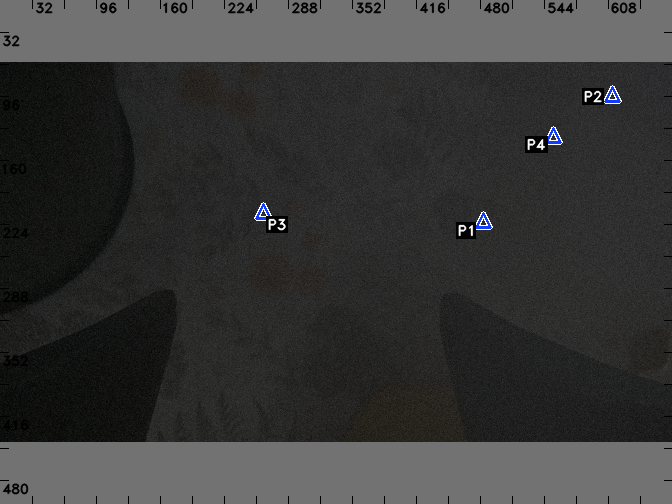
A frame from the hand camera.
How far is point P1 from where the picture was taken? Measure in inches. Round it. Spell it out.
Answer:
twenty-one inches
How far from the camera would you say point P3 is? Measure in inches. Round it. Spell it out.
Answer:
seventeen inches
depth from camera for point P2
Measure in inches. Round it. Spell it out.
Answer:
twenty-three inches
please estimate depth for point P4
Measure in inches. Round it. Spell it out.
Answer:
twenty inches
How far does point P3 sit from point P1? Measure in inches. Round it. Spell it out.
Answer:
ten inches
